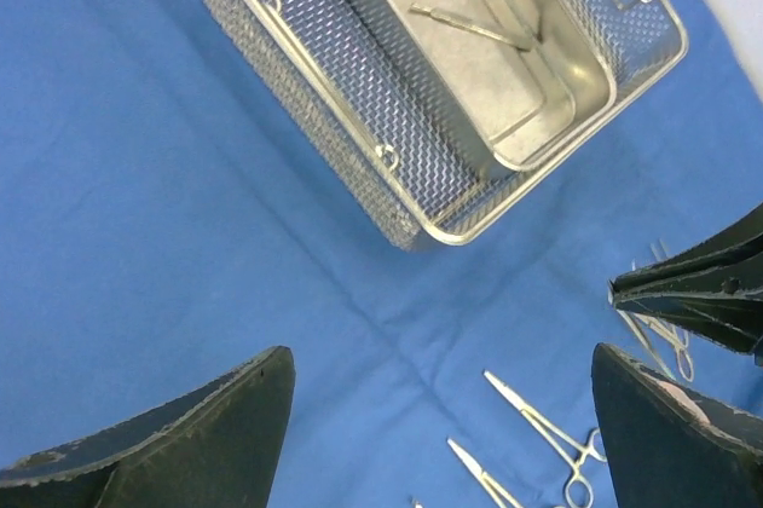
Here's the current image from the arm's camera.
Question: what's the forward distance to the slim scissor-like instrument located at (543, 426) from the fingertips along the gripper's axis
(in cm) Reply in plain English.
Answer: The forward distance from the fingertips along the gripper's pointing direction to the slim scissor-like instrument located at (543, 426) is 9.9 cm.

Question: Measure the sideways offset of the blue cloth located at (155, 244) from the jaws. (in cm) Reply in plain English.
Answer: The off-center distance of the blue cloth from the gripper centerline is 17.2 cm to the left.

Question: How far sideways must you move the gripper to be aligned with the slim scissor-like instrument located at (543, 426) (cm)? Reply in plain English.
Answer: The off-center distance of the slim scissor-like instrument located at (543, 426) from the gripper centerline is 7.8 cm to the right.

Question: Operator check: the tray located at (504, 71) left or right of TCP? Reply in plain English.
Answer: The side of the gripper that the tray located at (504, 71) is on is the right.

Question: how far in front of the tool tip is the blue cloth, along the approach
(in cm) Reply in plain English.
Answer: The axial distance from the jaws to the blue cloth is 13.9 cm.

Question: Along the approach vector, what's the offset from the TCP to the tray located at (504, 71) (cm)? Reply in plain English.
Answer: Depth-wise, along the approach, the tray located at (504, 71) lies in front of the fingers by 34.9 cm.

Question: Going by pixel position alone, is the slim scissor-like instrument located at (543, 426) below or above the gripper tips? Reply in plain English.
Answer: In the frame, the slim scissor-like instrument located at (543, 426) is below the gripper tips.

